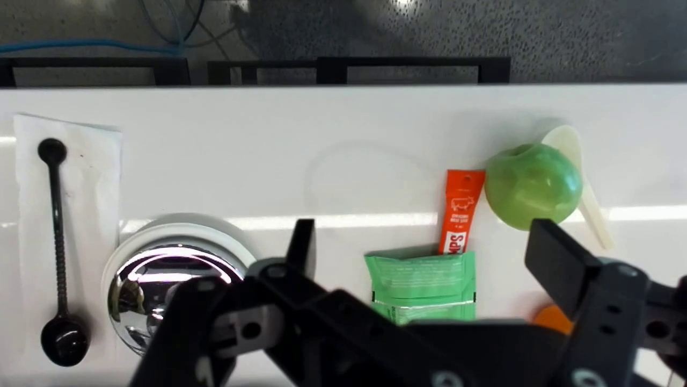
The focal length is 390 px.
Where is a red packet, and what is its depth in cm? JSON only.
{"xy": [463, 180], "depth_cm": 34.9}
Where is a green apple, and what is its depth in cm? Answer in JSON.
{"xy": [533, 183], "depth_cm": 29.4}
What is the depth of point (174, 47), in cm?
108.8
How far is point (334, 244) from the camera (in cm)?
36.8
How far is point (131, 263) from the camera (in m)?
0.342
